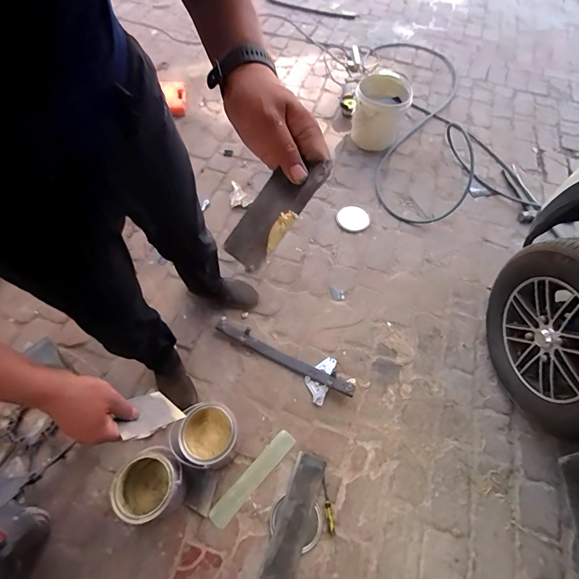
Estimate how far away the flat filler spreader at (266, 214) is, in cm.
36.0
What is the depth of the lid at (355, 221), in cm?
155.5
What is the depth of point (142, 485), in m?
0.869
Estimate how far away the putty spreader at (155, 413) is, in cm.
55.9
